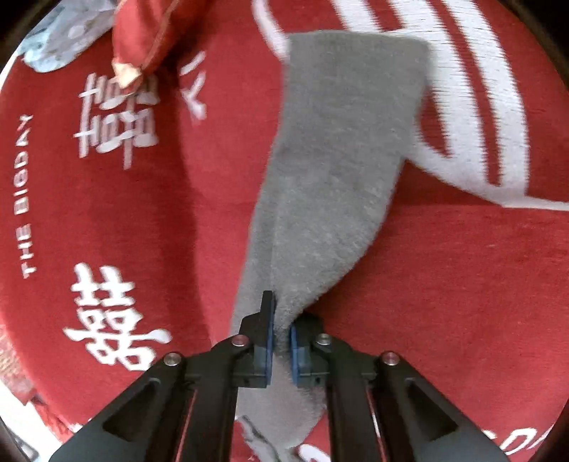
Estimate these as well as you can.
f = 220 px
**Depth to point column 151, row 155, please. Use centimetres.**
30.5 cm

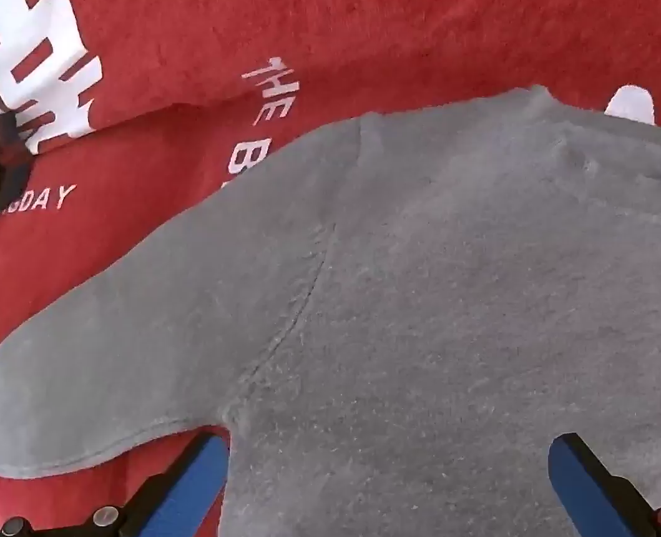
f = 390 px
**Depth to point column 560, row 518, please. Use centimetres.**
12.4 cm

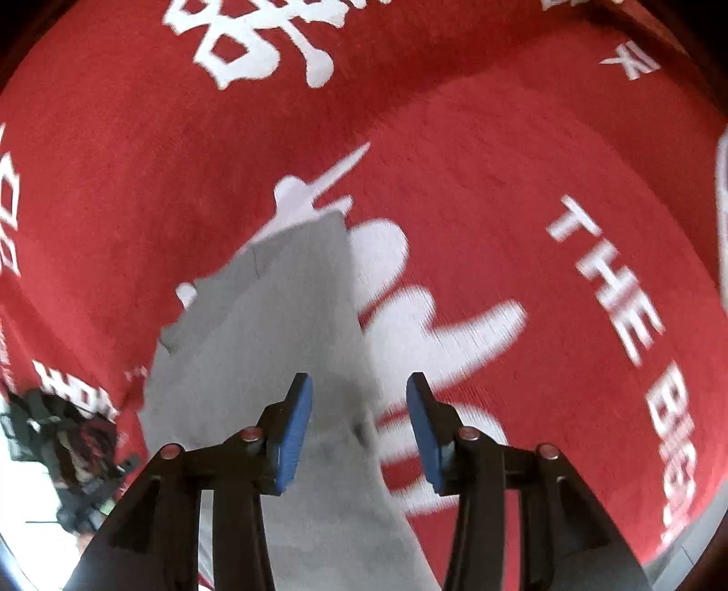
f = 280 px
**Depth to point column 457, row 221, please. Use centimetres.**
16.2 cm

